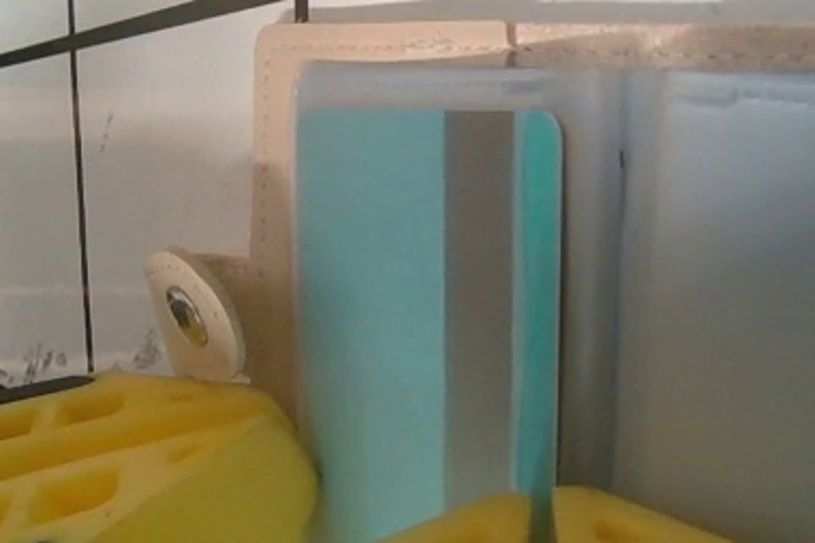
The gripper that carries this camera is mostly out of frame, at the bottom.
Operator: Estimate how far the teal credit card sits to the left or right of the gripper tips. (Unit: millimetres)
Robot: Left: 14 millimetres
Operator: up or down in the picture so the gripper points at the teal credit card
Robot: Up
Operator: What's the depth of the teal credit card in this frame, in millimetres?
Robot: 105 millimetres
